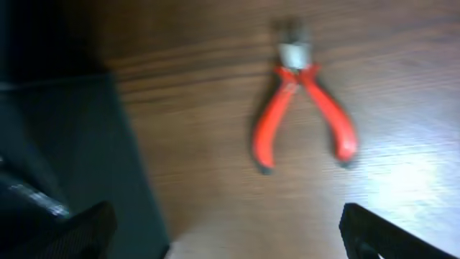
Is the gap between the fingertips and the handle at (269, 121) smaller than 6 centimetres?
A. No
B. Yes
A
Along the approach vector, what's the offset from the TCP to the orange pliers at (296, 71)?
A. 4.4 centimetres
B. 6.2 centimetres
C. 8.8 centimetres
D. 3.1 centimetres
C
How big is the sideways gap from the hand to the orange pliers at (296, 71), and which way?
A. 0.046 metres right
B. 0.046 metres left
A
